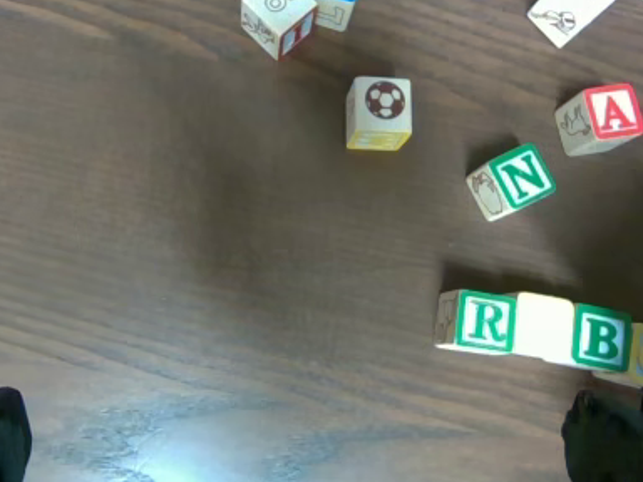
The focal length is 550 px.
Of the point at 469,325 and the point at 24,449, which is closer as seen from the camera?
the point at 24,449

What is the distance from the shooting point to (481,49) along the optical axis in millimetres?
332

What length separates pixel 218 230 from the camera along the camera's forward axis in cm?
29.1

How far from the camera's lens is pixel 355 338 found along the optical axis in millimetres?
292

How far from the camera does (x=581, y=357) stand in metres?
0.277

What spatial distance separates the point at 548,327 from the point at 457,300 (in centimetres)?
4.7

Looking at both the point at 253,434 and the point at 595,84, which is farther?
the point at 595,84

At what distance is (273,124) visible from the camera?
306mm

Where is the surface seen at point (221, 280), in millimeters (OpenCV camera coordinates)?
(-53, 21, 287)

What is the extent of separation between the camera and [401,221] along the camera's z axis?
12.07 inches

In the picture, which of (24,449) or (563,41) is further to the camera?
(563,41)

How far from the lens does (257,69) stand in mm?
310

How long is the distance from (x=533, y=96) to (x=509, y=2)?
6.3cm

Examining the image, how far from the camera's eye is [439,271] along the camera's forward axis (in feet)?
1.000

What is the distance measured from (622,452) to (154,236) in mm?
246

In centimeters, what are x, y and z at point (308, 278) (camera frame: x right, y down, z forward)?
(-0.7, 2.0, 29.4)

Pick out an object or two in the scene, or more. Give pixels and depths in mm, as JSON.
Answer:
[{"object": "soccer-ball cube", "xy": [380, 112], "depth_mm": 283}]

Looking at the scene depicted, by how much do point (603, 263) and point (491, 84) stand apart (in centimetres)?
12.2
